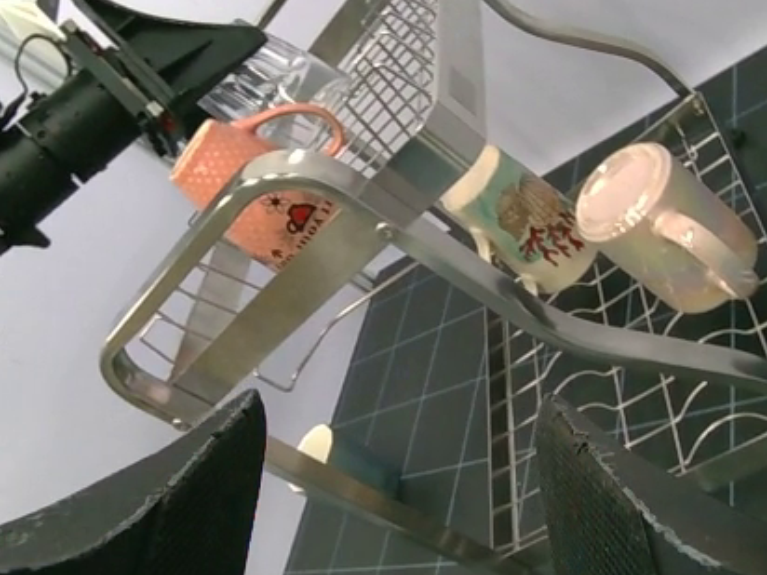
To tow the cream mug at <646, 213> further from the centre of the photo, which side of it should the rope be tied to, left or right? right
In which direction, rightward or leftward from the camera, would a sideways sweep of the cream mug at <646, 213> bring it into contact with the pale pink mug at <280, 222>? leftward
